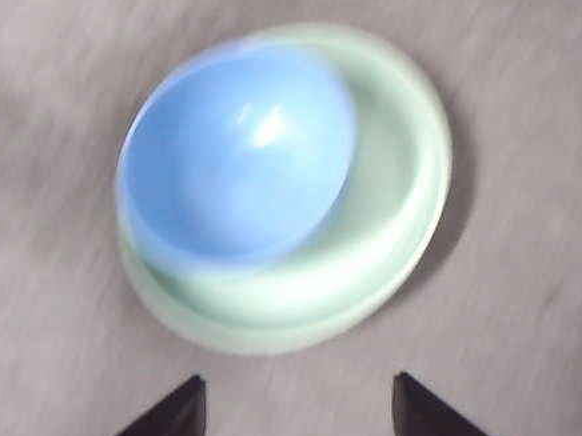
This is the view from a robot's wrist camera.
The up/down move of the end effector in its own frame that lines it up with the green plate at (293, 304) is 8 cm down.
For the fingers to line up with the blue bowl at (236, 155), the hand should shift 4 cm left.
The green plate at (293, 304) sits 22 cm from the gripper's fingertips.
